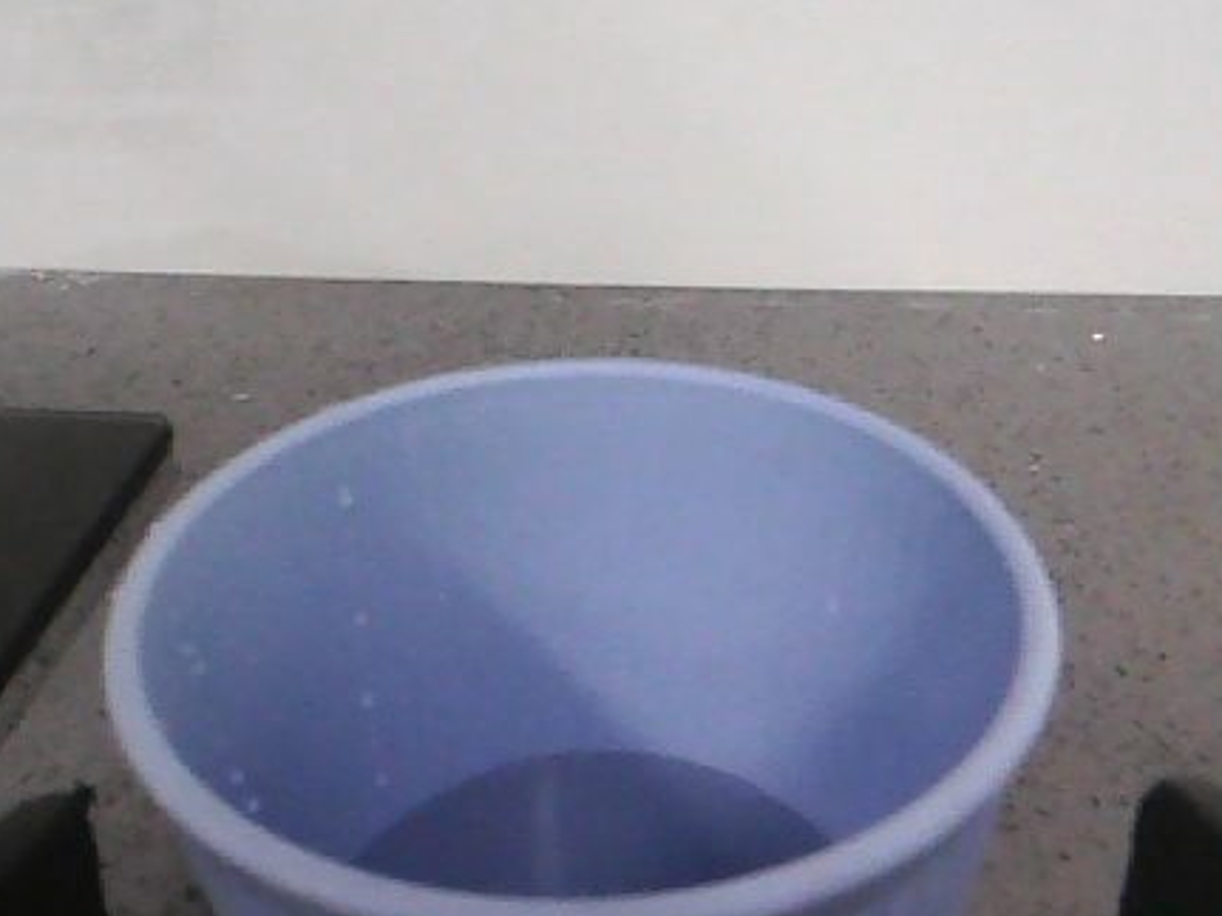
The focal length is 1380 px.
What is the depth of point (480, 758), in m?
0.164
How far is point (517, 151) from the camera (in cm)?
42.3
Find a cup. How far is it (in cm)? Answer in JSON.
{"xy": [579, 710], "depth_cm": 16.8}
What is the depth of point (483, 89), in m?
0.413
